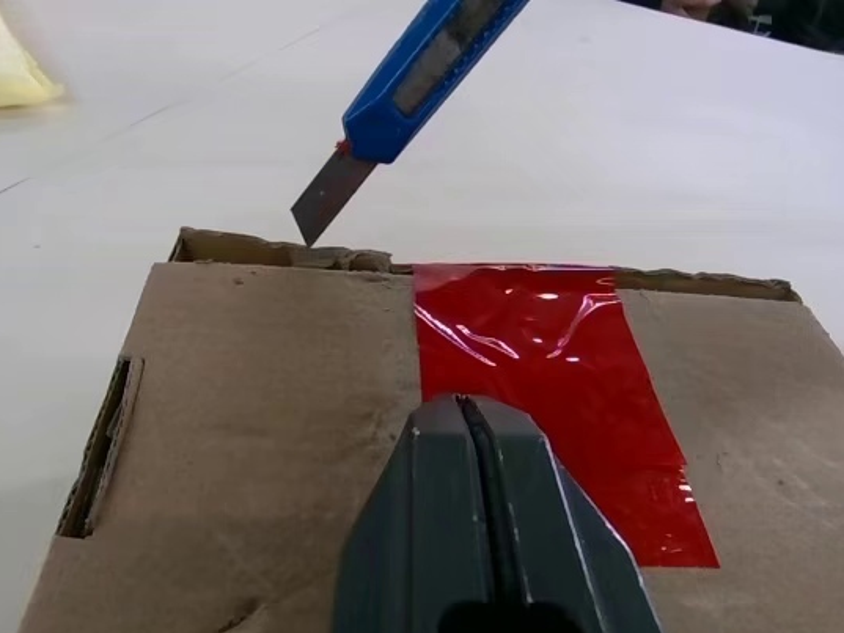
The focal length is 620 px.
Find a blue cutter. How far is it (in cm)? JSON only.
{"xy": [453, 32], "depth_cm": 11.6}
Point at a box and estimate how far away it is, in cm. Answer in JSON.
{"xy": [264, 391], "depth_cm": 10.9}
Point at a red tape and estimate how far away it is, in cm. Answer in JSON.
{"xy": [536, 338], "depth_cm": 12.6}
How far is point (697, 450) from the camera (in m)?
0.114
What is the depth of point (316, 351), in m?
0.117
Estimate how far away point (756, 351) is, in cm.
13.6
